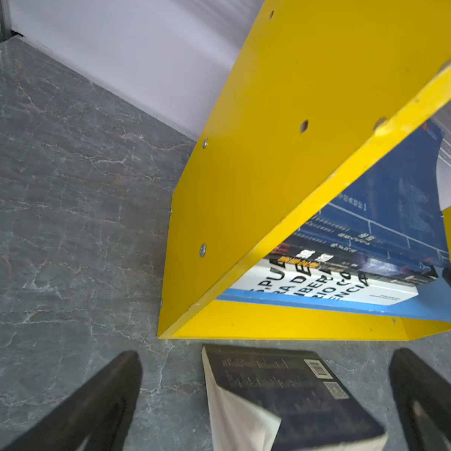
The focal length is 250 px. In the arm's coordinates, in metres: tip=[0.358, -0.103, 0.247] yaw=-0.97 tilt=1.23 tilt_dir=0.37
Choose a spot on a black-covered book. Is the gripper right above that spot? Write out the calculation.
Black-covered book: at (282, 404)
Where the gripper would land: (127, 420)
Gap right in the picture ≈ 0.135 m
Gap up in the picture ≈ 0.012 m
Picture right, in the arm's axes = (cos(yaw), sin(yaw)) = (cos(-0.97), sin(-0.97)) = (0.565, -0.825)
Picture up, in the arm's axes = (-sin(yaw), cos(yaw)) = (0.825, 0.565)
Move = gap right × picture right + gap up × picture up = 0.135 × (0.565, -0.825) + 0.012 × (0.825, 0.565) = (0.086, -0.105) m
New position = tip + move = (0.358, -0.103) + (0.086, -0.105) = (0.444, -0.208) m
Length of the move = √(0.086² + (-0.105)²) = 0.136 m
Lined up (within 0.02 m)? 0.136 ≥ 0.02, so no
